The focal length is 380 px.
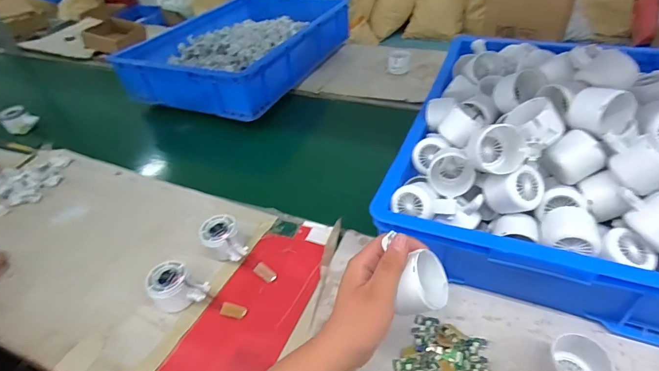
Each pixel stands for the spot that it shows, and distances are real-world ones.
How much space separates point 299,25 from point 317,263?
77.9 cm

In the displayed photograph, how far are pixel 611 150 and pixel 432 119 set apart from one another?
262 millimetres

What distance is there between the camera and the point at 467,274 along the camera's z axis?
1.683 ft

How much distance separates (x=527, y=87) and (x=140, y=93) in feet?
2.897

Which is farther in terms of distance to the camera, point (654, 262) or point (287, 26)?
point (287, 26)

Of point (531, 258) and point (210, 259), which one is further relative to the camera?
point (210, 259)

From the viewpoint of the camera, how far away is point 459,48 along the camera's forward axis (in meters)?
0.853

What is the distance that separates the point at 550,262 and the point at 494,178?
4.66 inches

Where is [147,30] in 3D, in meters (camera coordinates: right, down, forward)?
(-0.690, -0.589, 1.490)

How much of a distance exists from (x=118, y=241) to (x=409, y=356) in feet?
1.799

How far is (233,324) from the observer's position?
520 mm

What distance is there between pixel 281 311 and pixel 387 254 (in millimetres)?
241

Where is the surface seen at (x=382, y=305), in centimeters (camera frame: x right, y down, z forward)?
(4.9, 11.1, 34.8)

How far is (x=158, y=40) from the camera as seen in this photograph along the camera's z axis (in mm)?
1134

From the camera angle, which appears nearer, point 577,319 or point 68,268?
point 577,319

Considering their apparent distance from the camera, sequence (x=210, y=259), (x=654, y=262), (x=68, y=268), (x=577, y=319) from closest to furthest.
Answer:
(x=654, y=262)
(x=577, y=319)
(x=210, y=259)
(x=68, y=268)

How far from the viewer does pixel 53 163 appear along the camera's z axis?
856 mm

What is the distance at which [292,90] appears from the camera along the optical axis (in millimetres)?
1021

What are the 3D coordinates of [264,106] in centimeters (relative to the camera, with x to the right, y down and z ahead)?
(-15.6, -19.2, 93.4)

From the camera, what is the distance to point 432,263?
1.271 ft

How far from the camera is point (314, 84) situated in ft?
3.422

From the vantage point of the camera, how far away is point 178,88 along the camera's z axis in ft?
3.050

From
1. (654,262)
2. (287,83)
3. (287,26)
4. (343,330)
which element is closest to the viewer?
(343,330)
